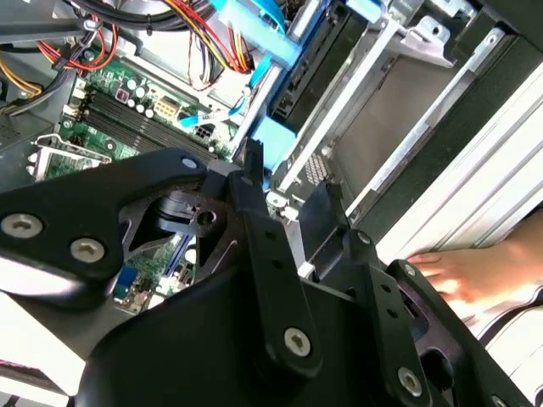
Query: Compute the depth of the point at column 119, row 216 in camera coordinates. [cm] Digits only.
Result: 7.7
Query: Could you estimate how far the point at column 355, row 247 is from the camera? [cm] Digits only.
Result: 11.6
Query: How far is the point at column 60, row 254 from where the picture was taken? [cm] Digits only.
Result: 6.1
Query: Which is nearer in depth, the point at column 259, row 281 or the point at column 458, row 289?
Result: point at column 259, row 281
